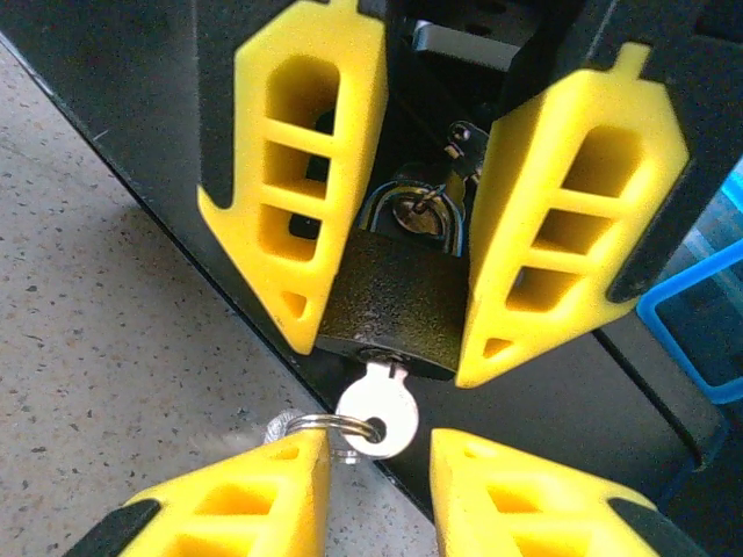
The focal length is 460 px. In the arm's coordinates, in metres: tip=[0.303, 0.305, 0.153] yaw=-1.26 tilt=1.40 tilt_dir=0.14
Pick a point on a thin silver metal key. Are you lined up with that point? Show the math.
Thin silver metal key: pixel (380, 397)
Going straight down, the gripper lands at: (380, 451)
Gap right in the image: about -0.005 m
Gap up in the image: about 0.009 m
Image right, in the arm's axes = (cos(yaw), sin(yaw)) = (cos(-1.26), sin(-1.26)) = (0.306, -0.952)
Image up, in the arm's axes = (-sin(yaw), cos(yaw)) = (0.952, 0.306)
Move = gap right * image right + gap up * image up = -0.005 * (0.306, -0.952) + 0.009 * (0.952, 0.306) = (0.007, 0.008) m
Target = tip + move = (0.303, 0.305) + (0.007, 0.008) = (0.310, 0.313) m
Distance to move = sqrt(0.007^2 + 0.008^2) = 0.011 m
Lined up (within 0.02 m)? 0.011 < 0.02, so yes
